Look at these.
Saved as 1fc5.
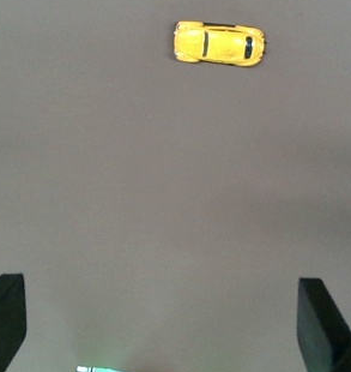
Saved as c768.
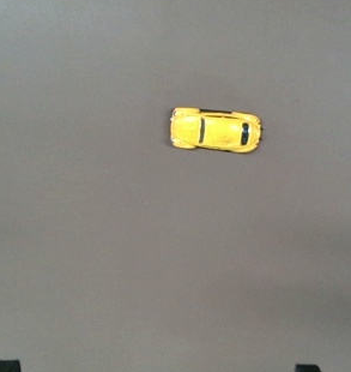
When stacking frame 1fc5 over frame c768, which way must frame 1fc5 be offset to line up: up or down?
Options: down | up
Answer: down
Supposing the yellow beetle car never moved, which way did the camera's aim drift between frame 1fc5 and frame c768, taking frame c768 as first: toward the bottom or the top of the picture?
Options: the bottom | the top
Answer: the bottom
